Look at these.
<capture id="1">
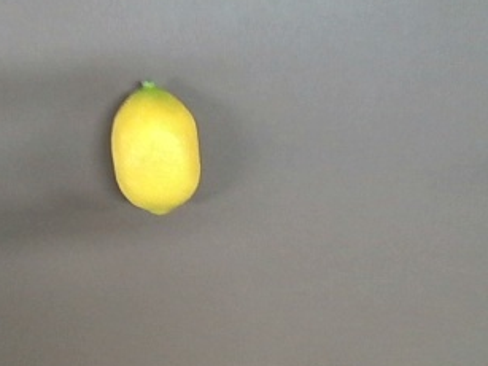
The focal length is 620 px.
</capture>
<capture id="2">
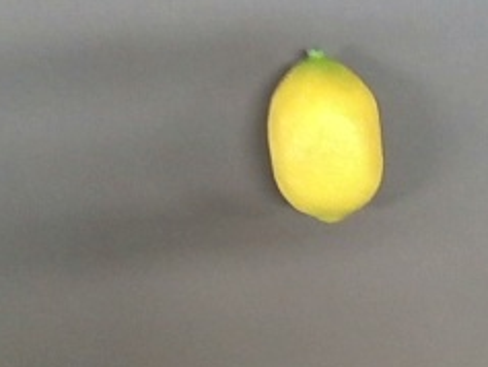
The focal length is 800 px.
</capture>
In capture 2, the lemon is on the right.
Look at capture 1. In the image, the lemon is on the left.
